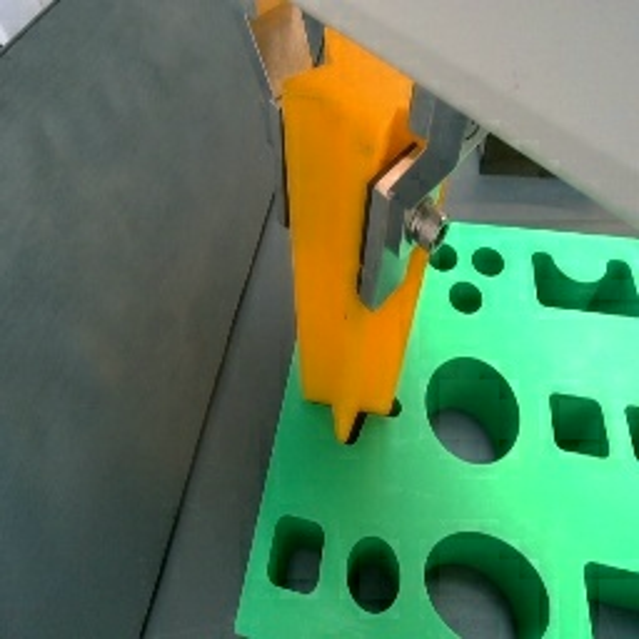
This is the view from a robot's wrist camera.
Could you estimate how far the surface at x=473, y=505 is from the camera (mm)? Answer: 203 mm
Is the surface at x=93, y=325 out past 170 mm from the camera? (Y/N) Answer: Y
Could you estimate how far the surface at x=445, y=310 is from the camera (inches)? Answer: 10.3 in
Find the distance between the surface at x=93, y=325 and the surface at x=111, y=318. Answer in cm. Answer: 1.2 cm
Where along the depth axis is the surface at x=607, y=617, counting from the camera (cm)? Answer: 20.3 cm
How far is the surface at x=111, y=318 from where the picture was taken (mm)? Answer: 265 mm
